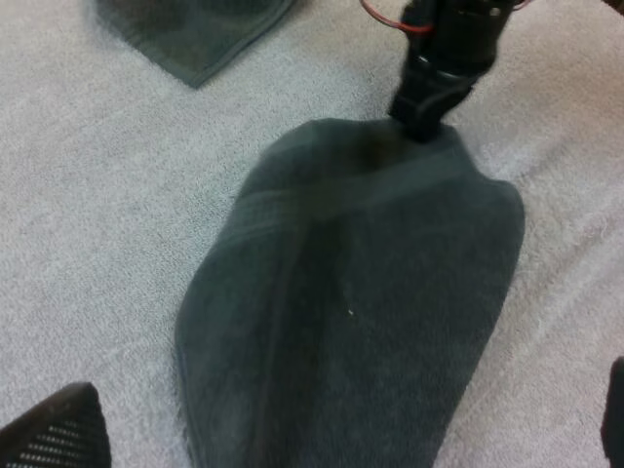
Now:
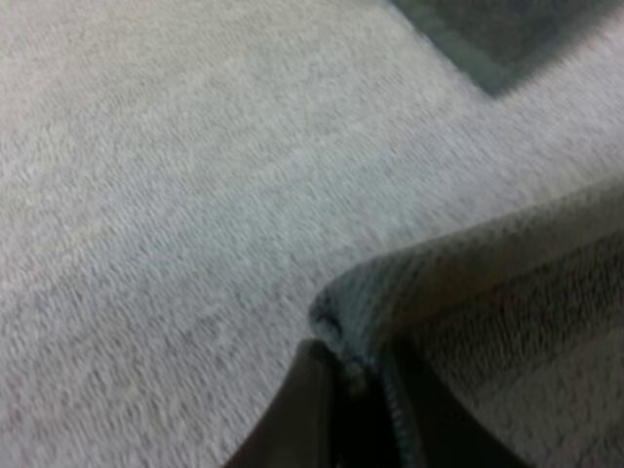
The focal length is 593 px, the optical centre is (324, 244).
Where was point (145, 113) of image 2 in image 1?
out of view
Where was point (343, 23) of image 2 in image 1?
[107, 61]
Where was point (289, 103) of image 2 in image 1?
[78, 105]
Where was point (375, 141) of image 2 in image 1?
[131, 118]
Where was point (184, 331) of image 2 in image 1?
[29, 222]
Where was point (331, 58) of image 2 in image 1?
[101, 80]
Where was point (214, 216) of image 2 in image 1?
[40, 166]
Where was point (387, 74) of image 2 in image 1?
[135, 84]
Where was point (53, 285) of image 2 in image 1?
out of view
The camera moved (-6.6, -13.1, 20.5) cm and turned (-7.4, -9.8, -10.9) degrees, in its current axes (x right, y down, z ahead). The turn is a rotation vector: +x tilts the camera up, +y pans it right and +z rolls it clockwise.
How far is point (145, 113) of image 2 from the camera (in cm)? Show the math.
Same point in image 1: out of view, so can't triangulate
Estimated depth ≈ 25.1 cm
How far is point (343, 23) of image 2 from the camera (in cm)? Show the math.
Same point in image 1: (107, 61)
Lens distortion: small
Without the rotation = (107, 61) rotated by (7.4, 9.8, 10.9) degrees = (253, -46)
Parallax in x = 253 - 343 = -90 px
Pixels from centre = 253 - 324 = -71 px
Depth = (focal length * move right - pixels from centre * move ahead) / parallax = (593 * (-6.6) - (-71) * 20.5) / (-90) = (-3913.8 - (-1455.5)) / (-90) = -2458.3 / (-90) = 27.3 cm
